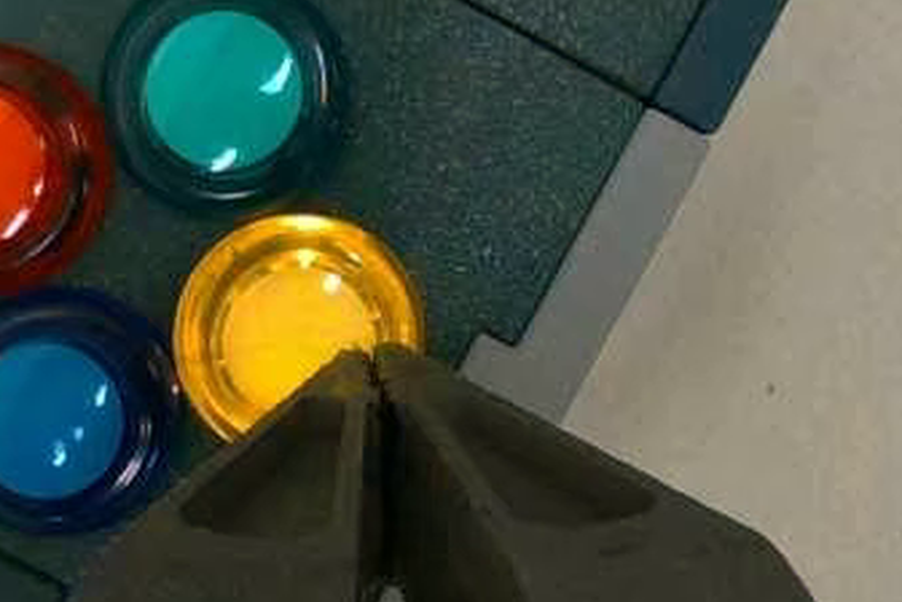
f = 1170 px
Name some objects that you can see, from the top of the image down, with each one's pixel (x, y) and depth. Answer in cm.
1. green button: [221, 90], 14.7 cm
2. yellow button: [275, 299], 14.9 cm

